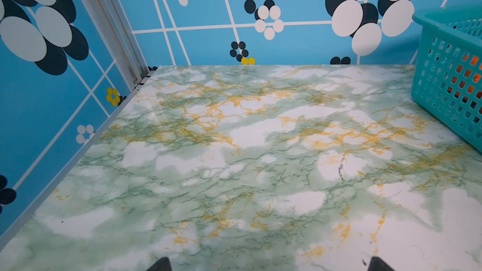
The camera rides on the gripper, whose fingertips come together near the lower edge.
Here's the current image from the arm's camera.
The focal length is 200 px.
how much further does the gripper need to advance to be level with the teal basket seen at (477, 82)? approx. 16.6 centimetres
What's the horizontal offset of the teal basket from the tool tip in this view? right 23.2 centimetres
